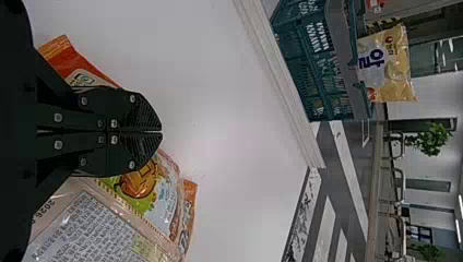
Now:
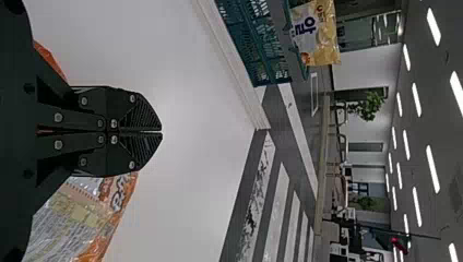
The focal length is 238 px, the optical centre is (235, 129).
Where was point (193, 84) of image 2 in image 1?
[248, 122]
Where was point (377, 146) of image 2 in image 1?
[443, 186]
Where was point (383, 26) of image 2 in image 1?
[448, 52]
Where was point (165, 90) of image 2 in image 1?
[219, 129]
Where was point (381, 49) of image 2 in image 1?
[446, 77]
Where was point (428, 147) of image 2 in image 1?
out of view
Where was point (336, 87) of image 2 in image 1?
[391, 117]
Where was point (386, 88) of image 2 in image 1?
[453, 120]
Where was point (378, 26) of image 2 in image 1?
[441, 52]
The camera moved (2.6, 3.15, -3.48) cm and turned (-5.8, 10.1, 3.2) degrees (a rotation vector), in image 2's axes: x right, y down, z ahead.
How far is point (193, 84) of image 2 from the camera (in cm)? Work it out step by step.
In image 1: (248, 122)
Lens distortion: small
With the camera's turn undone = (248, 122) rotated by (5.8, -10.1, -3.2) degrees = (205, 98)
Disparity in y = 98 − 84 = 14 px
Pixels from centre = 98 − 129 = -31 px
Depth = (focal length × move down − pixels from centre × move ahead) / disparity = (238 × 3.15 − (-31) × (-3.48)) / 14 = (749.7 − 107.88) / 14 = 641.82 / 14 = 45.8 cm
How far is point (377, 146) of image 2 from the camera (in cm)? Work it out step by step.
In image 1: (443, 186)
Lens distortion: small
With the camera's turn undone = (443, 186) rotated by (5.8, -10.1, -3.2) degrees = (378, 147)
Disparity in x = 378 − 377 = 1 px, too small to triangulate
Depth by eye ≈ 1044.6 cm
